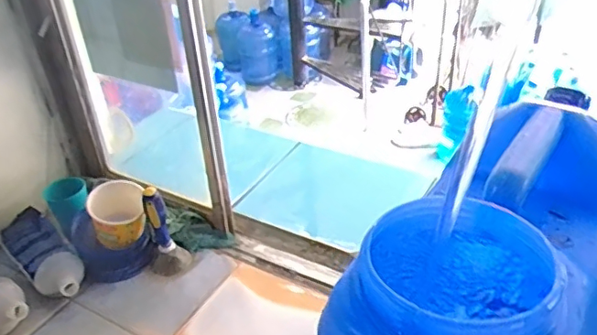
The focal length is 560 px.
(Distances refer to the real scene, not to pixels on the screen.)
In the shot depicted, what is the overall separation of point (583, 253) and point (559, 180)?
64 millimetres

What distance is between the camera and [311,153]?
1.191 m

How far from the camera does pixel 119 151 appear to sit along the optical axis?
1.096m

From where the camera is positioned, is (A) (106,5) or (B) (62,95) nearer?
(A) (106,5)

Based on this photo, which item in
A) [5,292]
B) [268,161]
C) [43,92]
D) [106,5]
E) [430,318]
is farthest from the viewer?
[268,161]

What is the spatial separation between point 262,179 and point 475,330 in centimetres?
83.3

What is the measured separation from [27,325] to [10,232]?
0.217m

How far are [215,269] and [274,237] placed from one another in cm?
12.1

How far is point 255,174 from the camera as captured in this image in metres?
1.122

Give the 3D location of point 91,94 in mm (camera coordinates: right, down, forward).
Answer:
(-383, -134, 1017)

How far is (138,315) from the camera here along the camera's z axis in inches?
33.23

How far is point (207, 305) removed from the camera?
0.867 meters

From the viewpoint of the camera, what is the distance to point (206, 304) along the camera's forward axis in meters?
0.866

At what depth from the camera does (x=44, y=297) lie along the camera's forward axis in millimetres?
872

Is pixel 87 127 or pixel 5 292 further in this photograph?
pixel 87 127

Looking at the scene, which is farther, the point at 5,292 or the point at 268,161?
the point at 268,161

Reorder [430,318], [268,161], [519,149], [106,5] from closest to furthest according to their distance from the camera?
1. [430,318]
2. [519,149]
3. [106,5]
4. [268,161]

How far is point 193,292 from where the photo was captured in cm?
88.6

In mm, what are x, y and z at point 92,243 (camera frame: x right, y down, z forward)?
(-360, 134, 962)

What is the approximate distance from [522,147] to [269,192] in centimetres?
75.4

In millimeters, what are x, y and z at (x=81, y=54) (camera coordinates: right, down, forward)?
(-372, -193, 941)

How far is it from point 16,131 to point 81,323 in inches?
14.65

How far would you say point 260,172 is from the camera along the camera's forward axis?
3.667 feet
